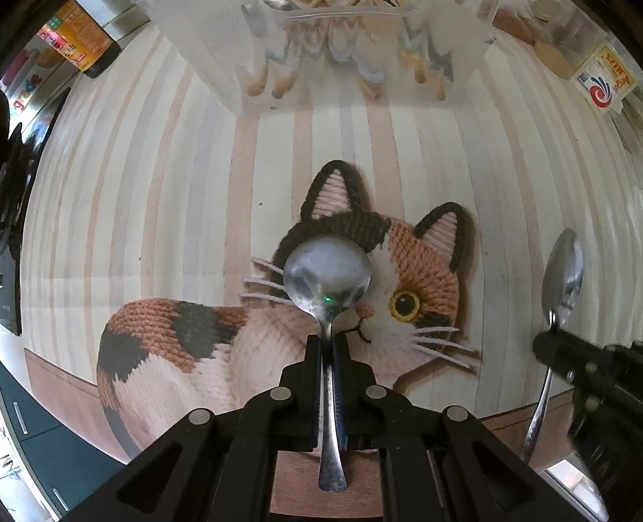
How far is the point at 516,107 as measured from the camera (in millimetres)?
132

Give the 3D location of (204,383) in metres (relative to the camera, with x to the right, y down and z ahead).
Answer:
(-0.069, 0.071, 0.130)

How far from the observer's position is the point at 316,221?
0.441 ft

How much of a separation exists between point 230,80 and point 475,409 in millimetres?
229

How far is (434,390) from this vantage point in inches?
4.68

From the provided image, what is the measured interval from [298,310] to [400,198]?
0.079 meters

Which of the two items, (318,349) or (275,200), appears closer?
(318,349)

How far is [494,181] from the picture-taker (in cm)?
12.8

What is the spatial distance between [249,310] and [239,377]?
0.038 meters

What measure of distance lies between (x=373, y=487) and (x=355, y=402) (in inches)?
4.26

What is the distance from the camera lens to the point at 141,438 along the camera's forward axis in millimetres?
128

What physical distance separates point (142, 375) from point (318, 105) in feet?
0.691

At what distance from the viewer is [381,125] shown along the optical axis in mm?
138

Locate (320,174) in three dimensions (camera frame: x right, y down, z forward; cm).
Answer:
(-0.1, -4.7, 13.7)

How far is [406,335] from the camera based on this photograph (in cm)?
12.4

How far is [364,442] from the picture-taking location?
0.060 meters

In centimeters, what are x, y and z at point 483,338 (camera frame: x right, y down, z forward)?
(8.9, 4.1, 11.9)

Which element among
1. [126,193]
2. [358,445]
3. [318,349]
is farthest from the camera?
[126,193]

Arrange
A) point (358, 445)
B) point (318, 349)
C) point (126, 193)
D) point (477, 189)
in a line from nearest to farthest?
point (358, 445) → point (318, 349) → point (477, 189) → point (126, 193)

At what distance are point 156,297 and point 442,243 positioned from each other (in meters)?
0.170

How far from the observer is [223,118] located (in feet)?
0.486

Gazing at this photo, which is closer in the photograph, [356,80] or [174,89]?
[356,80]

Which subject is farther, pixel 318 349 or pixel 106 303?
pixel 106 303
